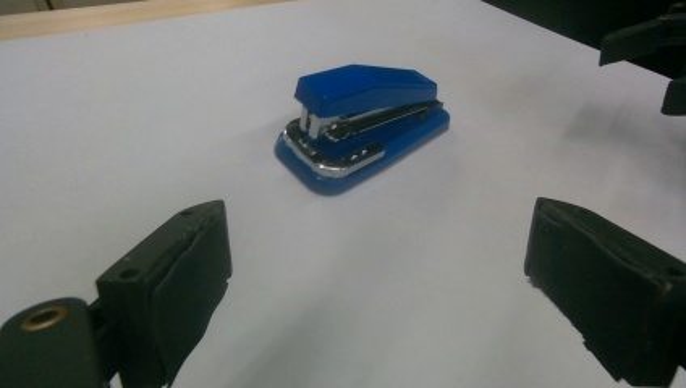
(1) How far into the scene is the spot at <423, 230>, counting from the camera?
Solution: 199 mm.
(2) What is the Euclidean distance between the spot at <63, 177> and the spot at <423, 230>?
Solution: 195 mm.
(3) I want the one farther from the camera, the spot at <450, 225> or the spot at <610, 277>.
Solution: The spot at <450, 225>.
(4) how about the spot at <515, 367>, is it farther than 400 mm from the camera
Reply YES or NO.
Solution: NO.
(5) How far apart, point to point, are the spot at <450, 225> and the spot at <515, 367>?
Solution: 79 mm.
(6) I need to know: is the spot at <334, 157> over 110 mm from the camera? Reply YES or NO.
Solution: YES.
